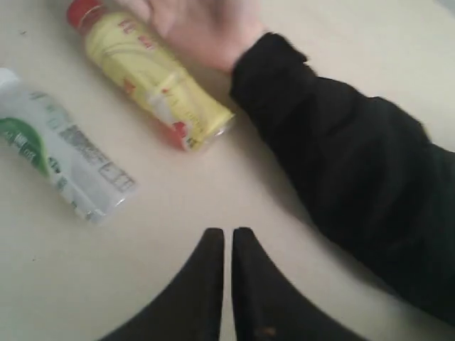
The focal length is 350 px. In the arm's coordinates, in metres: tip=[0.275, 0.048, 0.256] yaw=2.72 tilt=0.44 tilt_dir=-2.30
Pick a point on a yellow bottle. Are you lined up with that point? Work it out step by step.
Yellow bottle: pixel (156, 78)
Where the gripper would land: (187, 201)
Error right in the picture ≈ -0.036 m
Error up in the picture ≈ 0.124 m
Picture right, in the arm's axes = (cos(yaw), sin(yaw)) = (cos(2.72), sin(2.72)) = (-0.912, 0.409)
Picture up, in the arm's axes = (-sin(yaw), cos(yaw)) = (-0.409, -0.912)
Move = error right × picture right + error up × picture up = -0.036 × (-0.912, 0.409) + 0.124 × (-0.409, -0.912) = (-0.018, -0.128) m
Target = tip + move = (0.275, 0.048) + (-0.018, -0.128) = (0.257, -0.080) m
Length of the move = √((-0.018)² + (-0.128)²) = 0.129 m
Lined up (within 0.02 m)? 0.129 ≥ 0.02, so no
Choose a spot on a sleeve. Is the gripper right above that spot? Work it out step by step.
Sleeve: pixel (356, 185)
Where the gripper would land: (187, 201)
Error right in the picture ≈ 0.152 m
Error up in the picture ≈ 0.022 m
Picture right, in the arm's axes = (cos(yaw), sin(yaw)) = (cos(2.72), sin(2.72)) = (-0.912, 0.409)
Picture up, in the arm's axes = (-sin(yaw), cos(yaw)) = (-0.409, -0.912)
Move = error right × picture right + error up × picture up = 0.152 × (-0.912, 0.409) + 0.022 × (-0.409, -0.912) = (-0.148, 0.042) m
Target = tip + move = (0.275, 0.048) + (-0.148, 0.042) = (0.127, 0.090) m
Length of the move = √((-0.148)² + 0.042²) = 0.154 m
Lined up (within 0.02 m)? 0.154 ≥ 0.02, so no
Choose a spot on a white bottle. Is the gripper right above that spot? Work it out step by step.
White bottle: pixel (63, 153)
Where the gripper would land: (187, 201)
Error right in the picture ≈ -0.116 m
Error up in the picture ≈ 0.048 m
Picture right, in the arm's axes = (cos(yaw), sin(yaw)) = (cos(2.72), sin(2.72)) = (-0.912, 0.409)
Picture up, in the arm's axes = (-sin(yaw), cos(yaw)) = (-0.409, -0.912)
Move = error right × picture right + error up × picture up = -0.116 × (-0.912, 0.409) + 0.048 × (-0.409, -0.912) = (0.086, -0.091) m
Target = tip + move = (0.275, 0.048) + (0.086, -0.091) = (0.361, -0.043) m
Length of the move = √(0.086² + (-0.091)²) = 0.125 m
Lined up (within 0.02 m)? 0.125 ≥ 0.02, so no
